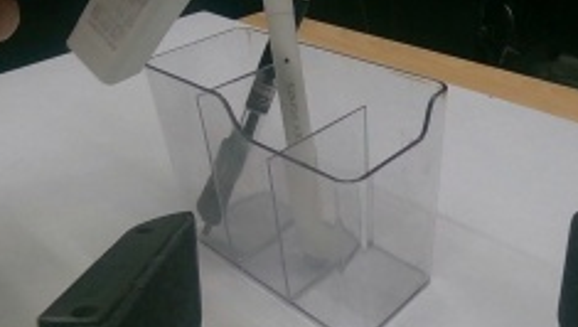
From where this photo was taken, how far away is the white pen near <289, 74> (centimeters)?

24.4

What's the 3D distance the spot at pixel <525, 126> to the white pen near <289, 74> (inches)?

8.4

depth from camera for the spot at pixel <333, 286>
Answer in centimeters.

21.5

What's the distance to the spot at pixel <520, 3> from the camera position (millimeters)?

1806

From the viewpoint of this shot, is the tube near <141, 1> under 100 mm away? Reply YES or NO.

NO

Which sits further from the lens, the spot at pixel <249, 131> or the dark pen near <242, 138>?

spot at pixel <249, 131>

